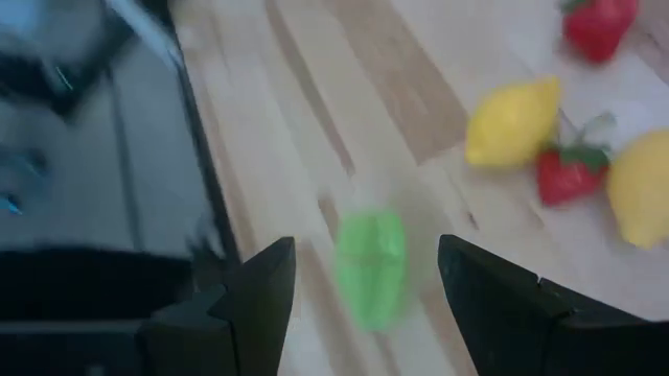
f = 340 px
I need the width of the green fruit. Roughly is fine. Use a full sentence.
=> The green fruit measures 0.05 m across.
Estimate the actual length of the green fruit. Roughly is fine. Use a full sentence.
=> Measured along its longest side, the green fruit is about 0.08 m.
